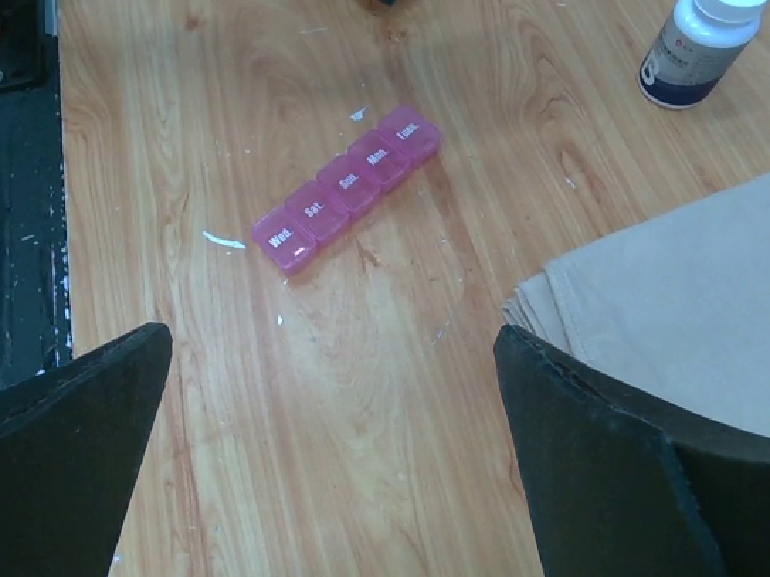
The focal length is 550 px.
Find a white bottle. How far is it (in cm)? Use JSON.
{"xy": [716, 19], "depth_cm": 32.8}
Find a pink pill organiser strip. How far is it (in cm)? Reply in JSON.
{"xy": [345, 192], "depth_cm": 36.2}
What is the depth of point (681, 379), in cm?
29.6
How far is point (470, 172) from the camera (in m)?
0.39
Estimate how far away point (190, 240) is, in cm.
38.3
